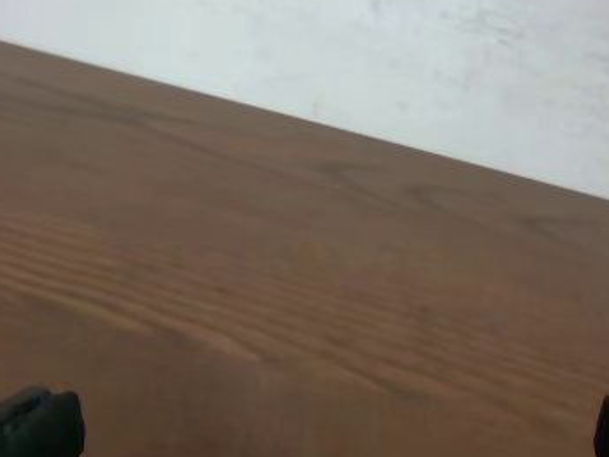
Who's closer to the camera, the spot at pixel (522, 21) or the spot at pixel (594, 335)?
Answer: spot at pixel (594, 335)
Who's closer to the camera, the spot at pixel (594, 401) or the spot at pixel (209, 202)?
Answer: spot at pixel (594, 401)
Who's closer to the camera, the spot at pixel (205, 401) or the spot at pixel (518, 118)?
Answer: spot at pixel (205, 401)
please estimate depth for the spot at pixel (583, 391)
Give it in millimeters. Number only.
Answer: 356
